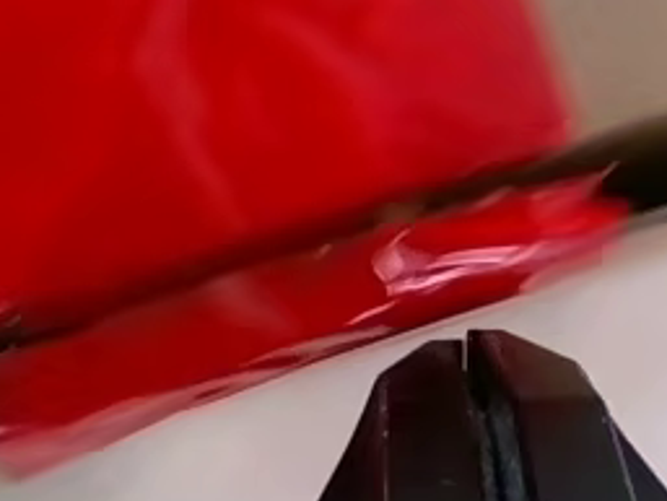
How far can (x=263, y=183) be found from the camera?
78 mm

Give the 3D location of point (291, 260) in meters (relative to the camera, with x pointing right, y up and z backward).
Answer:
(-0.003, -0.001, -0.078)

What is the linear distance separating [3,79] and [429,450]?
0.141 feet

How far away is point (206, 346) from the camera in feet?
0.248

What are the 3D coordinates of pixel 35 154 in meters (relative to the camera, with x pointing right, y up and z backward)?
(-0.022, 0.007, -0.079)

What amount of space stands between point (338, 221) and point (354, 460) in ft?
0.059

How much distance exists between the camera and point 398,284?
79 mm

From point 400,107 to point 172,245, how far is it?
0.021 metres

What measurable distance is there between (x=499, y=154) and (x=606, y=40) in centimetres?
1.4

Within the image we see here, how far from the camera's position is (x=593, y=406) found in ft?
0.248

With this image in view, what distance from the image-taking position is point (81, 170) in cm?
7.8

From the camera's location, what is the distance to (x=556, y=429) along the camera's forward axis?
0.073m

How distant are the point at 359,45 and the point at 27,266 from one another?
0.100ft

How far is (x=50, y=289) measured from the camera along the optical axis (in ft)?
0.248

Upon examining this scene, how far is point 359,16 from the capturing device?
8.4 centimetres

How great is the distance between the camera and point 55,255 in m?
0.076

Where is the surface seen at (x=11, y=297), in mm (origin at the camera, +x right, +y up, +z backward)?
(-23, -3, -75)
